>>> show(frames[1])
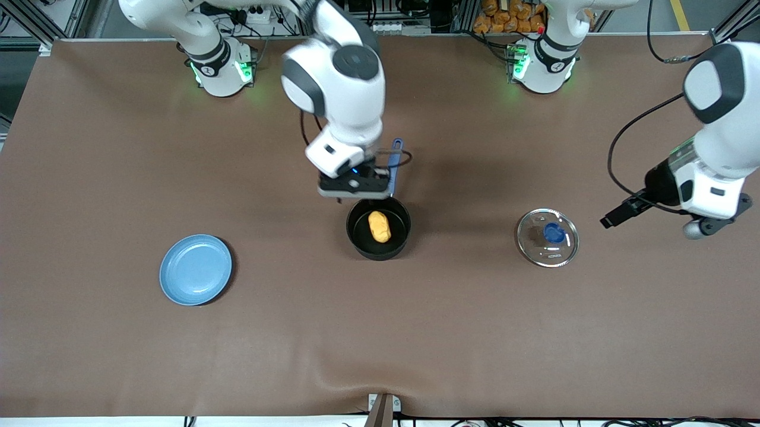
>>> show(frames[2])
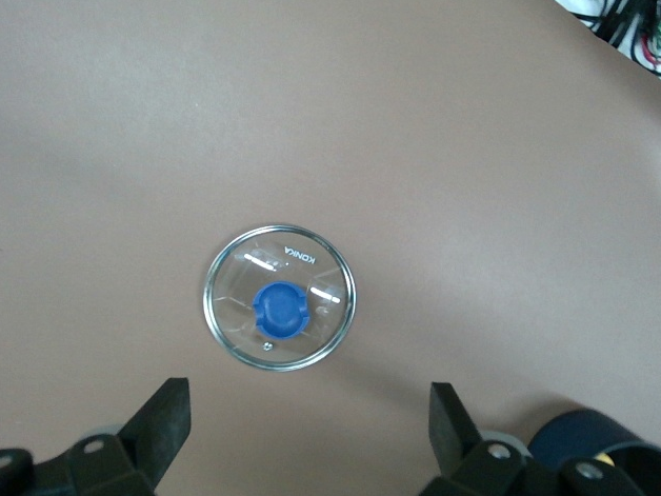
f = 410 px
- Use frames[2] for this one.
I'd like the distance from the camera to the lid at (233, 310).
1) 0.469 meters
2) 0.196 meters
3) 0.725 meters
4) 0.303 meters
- 1)
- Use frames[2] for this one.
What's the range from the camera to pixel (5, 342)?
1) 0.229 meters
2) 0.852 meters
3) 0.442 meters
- 3)
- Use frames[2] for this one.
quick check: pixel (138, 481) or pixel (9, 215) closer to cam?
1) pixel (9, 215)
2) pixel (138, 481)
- 2)
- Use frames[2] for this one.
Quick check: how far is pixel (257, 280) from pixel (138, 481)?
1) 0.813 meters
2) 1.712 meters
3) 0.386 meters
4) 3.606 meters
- 3)
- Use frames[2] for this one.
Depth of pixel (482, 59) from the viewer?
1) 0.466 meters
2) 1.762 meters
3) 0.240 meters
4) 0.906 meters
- 1)
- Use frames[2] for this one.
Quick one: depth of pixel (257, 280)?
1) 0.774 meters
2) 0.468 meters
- 2)
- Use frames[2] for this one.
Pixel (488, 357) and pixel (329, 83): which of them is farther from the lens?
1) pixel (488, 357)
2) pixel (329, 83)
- 1)
